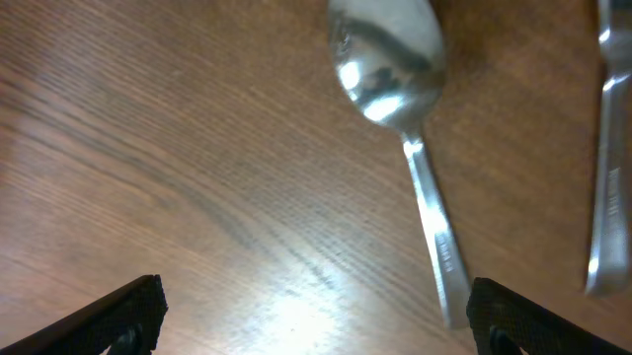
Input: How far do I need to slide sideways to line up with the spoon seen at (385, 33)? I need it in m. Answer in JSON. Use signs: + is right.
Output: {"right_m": 0.028}
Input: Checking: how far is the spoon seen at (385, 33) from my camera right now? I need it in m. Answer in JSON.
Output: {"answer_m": 0.124}
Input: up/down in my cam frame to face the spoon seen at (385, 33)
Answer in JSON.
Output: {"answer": "up"}
